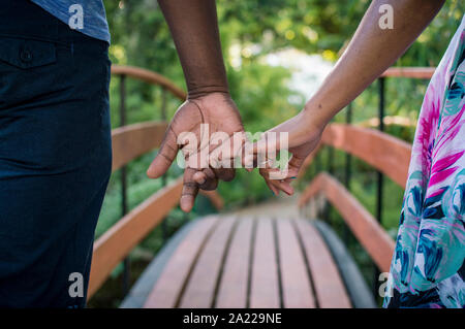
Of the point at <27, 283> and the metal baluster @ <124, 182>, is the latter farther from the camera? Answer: yes
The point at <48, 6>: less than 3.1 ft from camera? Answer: no
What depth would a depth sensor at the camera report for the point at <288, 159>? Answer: 7.0 ft
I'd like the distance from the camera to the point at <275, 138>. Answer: 6.6 ft
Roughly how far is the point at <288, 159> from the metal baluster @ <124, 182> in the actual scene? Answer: 4.4 ft
